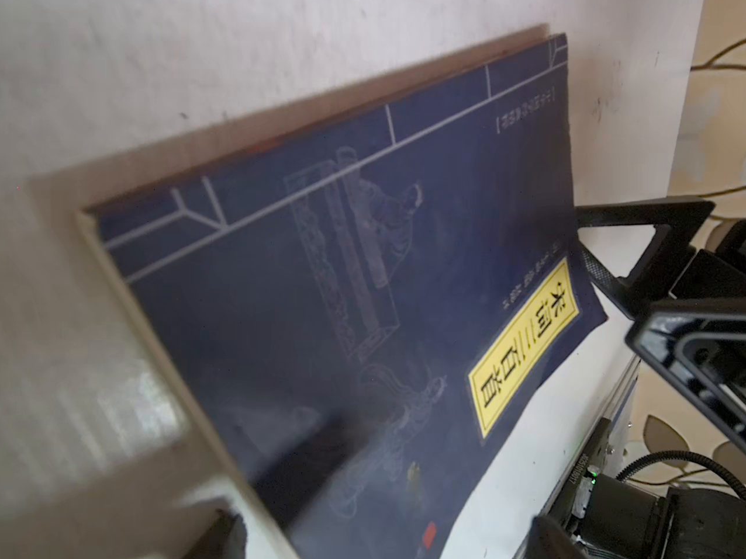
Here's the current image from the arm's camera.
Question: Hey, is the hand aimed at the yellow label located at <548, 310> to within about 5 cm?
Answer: no

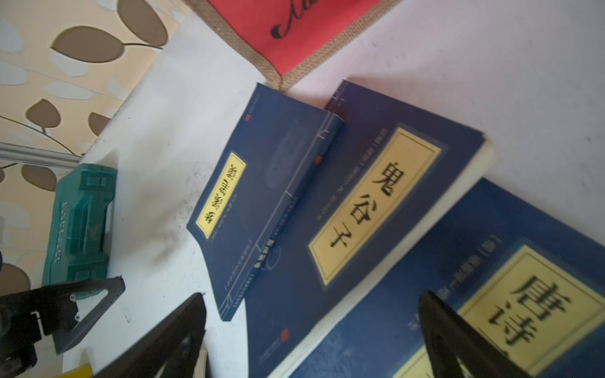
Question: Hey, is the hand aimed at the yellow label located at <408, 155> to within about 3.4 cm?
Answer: no

